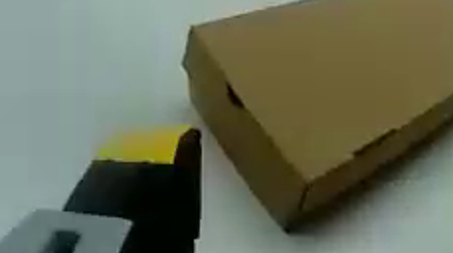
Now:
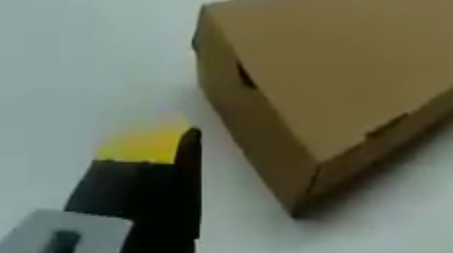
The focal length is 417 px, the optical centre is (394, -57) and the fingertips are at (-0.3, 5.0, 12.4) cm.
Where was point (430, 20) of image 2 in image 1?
[419, 35]
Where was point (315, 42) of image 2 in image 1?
[303, 60]
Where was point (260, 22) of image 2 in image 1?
[249, 41]
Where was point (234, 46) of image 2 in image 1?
[223, 68]
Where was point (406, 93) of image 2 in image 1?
[396, 108]
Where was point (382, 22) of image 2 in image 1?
[371, 38]
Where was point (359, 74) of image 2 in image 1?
[347, 91]
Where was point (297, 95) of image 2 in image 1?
[285, 114]
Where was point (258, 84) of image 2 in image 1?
[246, 104]
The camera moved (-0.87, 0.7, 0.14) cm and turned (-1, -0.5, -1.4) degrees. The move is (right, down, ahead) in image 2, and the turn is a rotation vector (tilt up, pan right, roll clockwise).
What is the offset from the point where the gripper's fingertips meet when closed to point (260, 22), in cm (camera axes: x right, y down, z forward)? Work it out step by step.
Same point in image 1: (249, 41)
Lens distortion: too large to triangulate
Depth by eye ≈ 30.0 cm
Right of the camera ≈ -10.2 cm
Down from the camera ≈ 6.0 cm
From the fingertips = (right, down, depth) - fingertips = (-10.2, 6.0, 30.0) - (-0.3, 5.0, 12.4) = (-9.9, 1.0, 17.6) cm
Between the fingers? no
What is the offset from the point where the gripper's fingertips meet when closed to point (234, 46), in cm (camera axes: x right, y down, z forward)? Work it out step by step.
Same point in image 1: (223, 68)
Lens distortion: significant, but it mostly cancels in the depth
Without the rotation = (223, 68) rotated by (1, 0.5, 1.4) degrees = (225, 56)
Shift in y = 56 - 46 = 10 px
Pixels from centre = 56 - (-57) = 113 px
Depth = (focal length × move down - pixels from centre × move ahead) / shift = (417 × 0.7 - 113 × 0.14) / 10 = (291.9 - 15.82) / 10 = 276.08 / 10 = 27.6 cm
Right of the camera ≈ -11.4 cm
Down from the camera ≈ 7.3 cm
From the fingertips = (right, down, depth) - fingertips = (-11.4, 7.3, 27.6) - (-0.3, 5.0, 12.4) = (-11.1, 2.3, 15.2) cm
Between the fingers? no
